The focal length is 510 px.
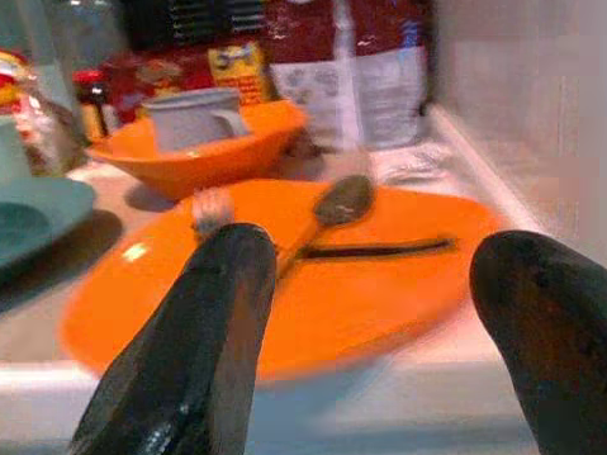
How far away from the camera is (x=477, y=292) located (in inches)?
3.76

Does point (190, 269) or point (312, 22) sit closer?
point (190, 269)

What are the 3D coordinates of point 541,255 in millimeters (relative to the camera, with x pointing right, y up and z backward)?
(38, -4, -79)

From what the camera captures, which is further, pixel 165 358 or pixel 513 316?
pixel 513 316

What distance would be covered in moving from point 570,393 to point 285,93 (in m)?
0.459

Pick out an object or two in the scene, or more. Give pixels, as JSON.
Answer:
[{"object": "clear bottle", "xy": [84, 17]}]

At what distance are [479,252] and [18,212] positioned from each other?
0.392m

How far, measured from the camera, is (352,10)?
1.524ft

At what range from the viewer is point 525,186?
8.78 inches

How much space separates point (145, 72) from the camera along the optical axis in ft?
1.730

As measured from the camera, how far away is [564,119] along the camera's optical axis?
0.171 metres

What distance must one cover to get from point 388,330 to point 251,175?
23.5 cm

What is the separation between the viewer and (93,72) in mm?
594

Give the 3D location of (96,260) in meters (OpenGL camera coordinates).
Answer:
(-0.125, -0.020, -0.320)

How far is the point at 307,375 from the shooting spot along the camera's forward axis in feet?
0.639

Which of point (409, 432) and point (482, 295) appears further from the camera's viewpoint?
point (409, 432)

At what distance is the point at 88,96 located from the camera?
23.53 inches

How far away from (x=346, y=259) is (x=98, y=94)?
0.444m
